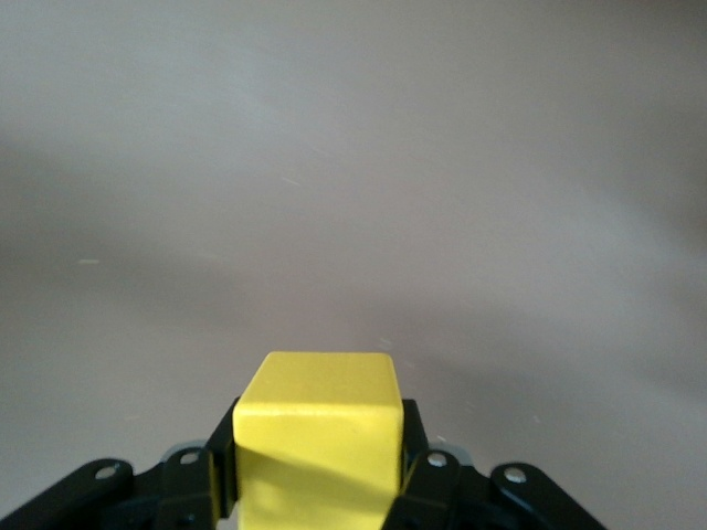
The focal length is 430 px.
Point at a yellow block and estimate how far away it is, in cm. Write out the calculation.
Position in the image: (317, 416)
Endpoints: (235, 441), (401, 441)
Size in pixels = 401 − 235 = 166 px
Physical size ≈ 4.8 cm
Depth = focal length × physical size / size in pixels = 430 × 4.8 / 166 = 12.4 cm
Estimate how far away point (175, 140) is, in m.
0.350
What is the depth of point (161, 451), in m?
0.394
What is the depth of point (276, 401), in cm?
12.6
